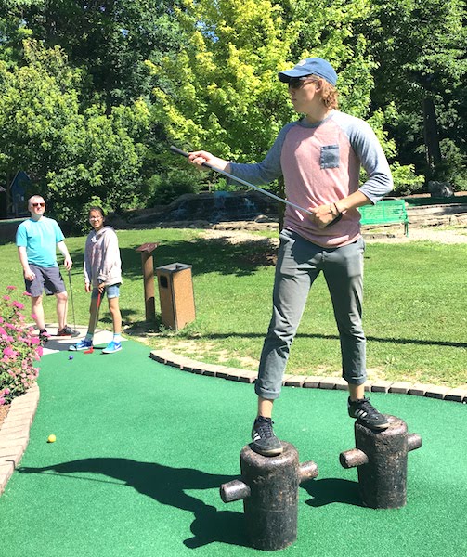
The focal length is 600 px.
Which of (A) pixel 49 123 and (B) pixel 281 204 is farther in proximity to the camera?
(A) pixel 49 123

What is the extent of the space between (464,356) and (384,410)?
5.86 ft

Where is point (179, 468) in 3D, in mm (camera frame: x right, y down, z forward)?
(-339, 1194, 3748)

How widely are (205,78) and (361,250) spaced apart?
10.5m

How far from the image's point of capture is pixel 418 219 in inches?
743

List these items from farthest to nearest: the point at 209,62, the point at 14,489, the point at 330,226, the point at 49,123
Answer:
the point at 49,123, the point at 209,62, the point at 14,489, the point at 330,226

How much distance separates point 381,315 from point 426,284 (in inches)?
96.1

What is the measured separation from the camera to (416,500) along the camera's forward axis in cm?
321

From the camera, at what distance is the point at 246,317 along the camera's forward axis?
342 inches

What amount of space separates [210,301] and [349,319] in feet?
23.3

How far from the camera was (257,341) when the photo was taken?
7059 mm

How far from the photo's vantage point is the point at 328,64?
9.87 ft

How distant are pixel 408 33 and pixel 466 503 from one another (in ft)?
60.8

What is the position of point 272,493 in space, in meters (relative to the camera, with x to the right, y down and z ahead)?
(0.18, 1.01, 2.79)

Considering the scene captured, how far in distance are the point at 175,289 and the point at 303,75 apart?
5380 mm

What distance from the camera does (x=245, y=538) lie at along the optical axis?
2936 mm

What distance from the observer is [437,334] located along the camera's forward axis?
696 centimetres

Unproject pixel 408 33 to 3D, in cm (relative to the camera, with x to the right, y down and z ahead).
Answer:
(554, -772, 1881)

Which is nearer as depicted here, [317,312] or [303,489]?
[303,489]

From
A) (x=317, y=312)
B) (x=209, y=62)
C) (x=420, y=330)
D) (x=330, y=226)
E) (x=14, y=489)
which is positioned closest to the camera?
(x=330, y=226)

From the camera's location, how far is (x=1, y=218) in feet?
146

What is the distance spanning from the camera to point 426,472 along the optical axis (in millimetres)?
3504

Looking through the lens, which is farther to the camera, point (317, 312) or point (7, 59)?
point (7, 59)
